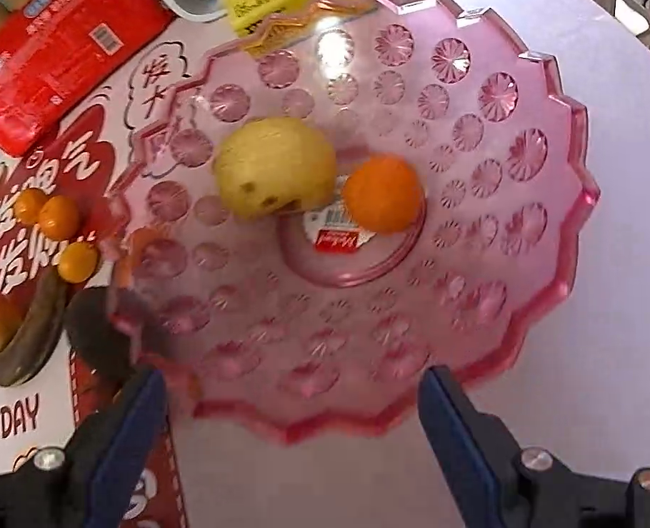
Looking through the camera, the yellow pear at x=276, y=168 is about 23.0 cm away.
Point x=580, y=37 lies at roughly 27.1 cm from the camera.
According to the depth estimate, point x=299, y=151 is 23.7 cm from the camera.
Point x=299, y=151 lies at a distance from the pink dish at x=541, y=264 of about 14.1 cm.
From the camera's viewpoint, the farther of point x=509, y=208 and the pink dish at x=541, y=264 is point x=509, y=208.
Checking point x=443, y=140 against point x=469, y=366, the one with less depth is point x=469, y=366.
